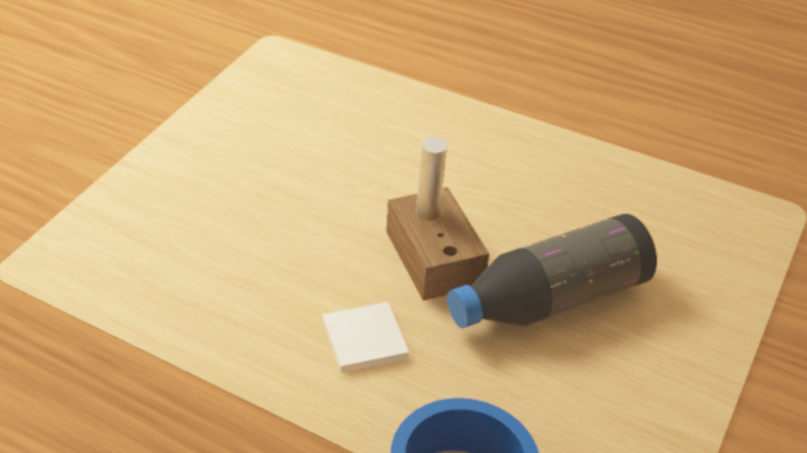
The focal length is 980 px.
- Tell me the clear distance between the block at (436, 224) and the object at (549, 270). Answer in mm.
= 7
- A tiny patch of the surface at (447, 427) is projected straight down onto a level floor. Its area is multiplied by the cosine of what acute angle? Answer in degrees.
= 90
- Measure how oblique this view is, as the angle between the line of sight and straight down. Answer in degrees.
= 48
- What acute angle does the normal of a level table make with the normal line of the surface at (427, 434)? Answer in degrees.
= 90
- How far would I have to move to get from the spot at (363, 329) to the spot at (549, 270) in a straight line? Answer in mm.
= 145
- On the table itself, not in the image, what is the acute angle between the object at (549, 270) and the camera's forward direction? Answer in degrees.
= 60
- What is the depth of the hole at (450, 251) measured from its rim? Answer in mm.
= 7
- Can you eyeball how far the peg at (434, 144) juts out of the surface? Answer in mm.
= 69
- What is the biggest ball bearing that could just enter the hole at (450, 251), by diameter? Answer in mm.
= 12
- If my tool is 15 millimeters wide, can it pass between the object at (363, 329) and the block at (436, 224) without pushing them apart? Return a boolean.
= True
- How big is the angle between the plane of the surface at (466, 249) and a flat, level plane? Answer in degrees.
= 0
